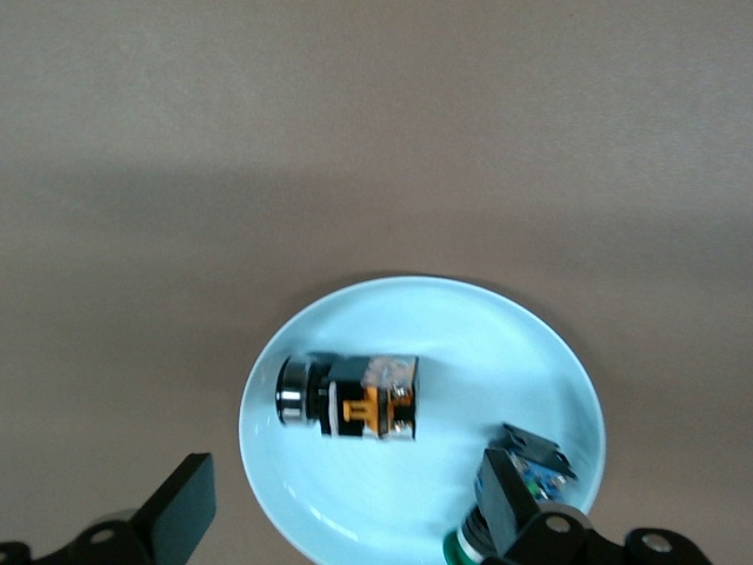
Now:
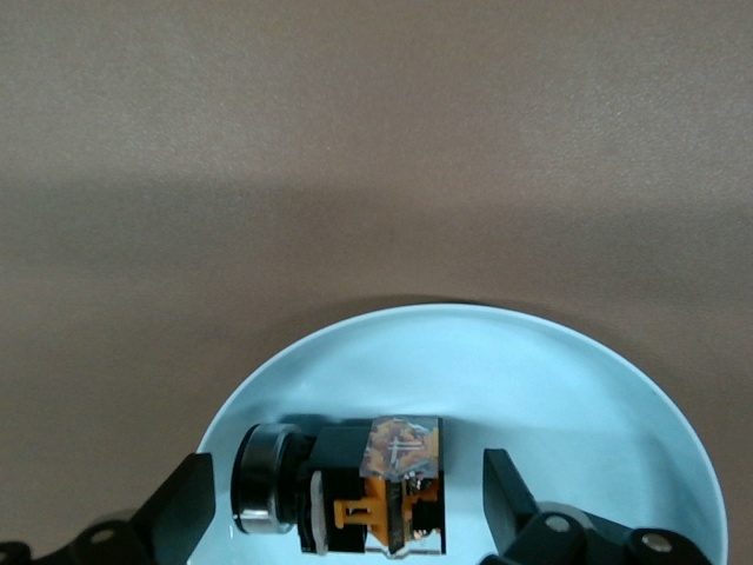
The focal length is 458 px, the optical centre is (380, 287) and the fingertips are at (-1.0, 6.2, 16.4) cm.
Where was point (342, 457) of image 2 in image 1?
[349, 375]
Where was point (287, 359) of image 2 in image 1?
[312, 312]
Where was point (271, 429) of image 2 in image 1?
[301, 359]
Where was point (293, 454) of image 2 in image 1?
[316, 375]
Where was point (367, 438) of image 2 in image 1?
[366, 366]
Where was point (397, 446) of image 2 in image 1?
[386, 371]
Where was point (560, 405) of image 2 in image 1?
[501, 352]
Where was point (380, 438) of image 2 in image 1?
[375, 367]
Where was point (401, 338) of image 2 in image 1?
[393, 299]
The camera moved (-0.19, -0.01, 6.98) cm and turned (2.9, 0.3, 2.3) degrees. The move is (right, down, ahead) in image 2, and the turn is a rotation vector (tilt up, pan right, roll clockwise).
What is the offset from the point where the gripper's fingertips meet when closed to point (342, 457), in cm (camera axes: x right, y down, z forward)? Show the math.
Match in image 1: (349, 375)
Lens distortion: small
Without the rotation = (349, 375) rotated by (-2.9, -0.3, -2.3) degrees = (350, 401)
Shift in y = 401 − 457 = -56 px
Pixels from centre = 401 − 287 = 114 px
Depth = (focal length × move down − pixels from centre × move ahead) ÷ shift = (458 × (-0.01) − 114 × 6.98) ÷ (-56) = (-4.58 − 795.72) ÷ (-56) = -800.3 ÷ (-56) = 14.3 cm
Right of the camera = (x − centre x) × depth ÷ focal length = (342 − 380) × 14.3 ÷ 458 = -1.2 cm
Down from the camera = (y − centre y) × depth ÷ focal length = (457 − 287) × 14.3 ÷ 458 = 5.3 cm
Offset = (right, down, depth) − fingertips = (-1.2, 5.3, 14.3) − (-1.0, 6.2, 16.4) = (-0.2, -0.9, -2.1) cm
Would the fingertips close on that exact spot? maybe
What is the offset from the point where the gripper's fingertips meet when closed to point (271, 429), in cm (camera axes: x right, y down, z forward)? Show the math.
Match in image 1: (301, 359)
Lens distortion: small
Without the rotation = (301, 359) rotated by (-2.9, -0.3, -2.3) degrees = (301, 386)
Shift in y = 386 − 429 = -43 px
Pixels from centre = 386 − 287 = 99 px
Depth = (focal length × move down − pixels from centre × move ahead) ÷ shift = (458 × (-0.01) − 99 × 6.98) ÷ (-43) = (-4.58 − 691.02) ÷ (-43) = -695.6 ÷ (-43) = 16.2 cm
Right of the camera = (x − centre x) × depth ÷ focal length = (271 − 380) × 16.2 ÷ 458 = -3.9 cm
Down from the camera = (y − centre y) × depth ÷ focal length = (429 − 287) × 16.2 ÷ 458 = 5.0 cm
Offset = (right, down, depth) − fingertips = (-3.9, 5.0, 16.2) − (-1.0, 6.2, 16.4) = (-2.9, -1.2, -0.2) cm
Would the fingertips close on that exact spot? maybe
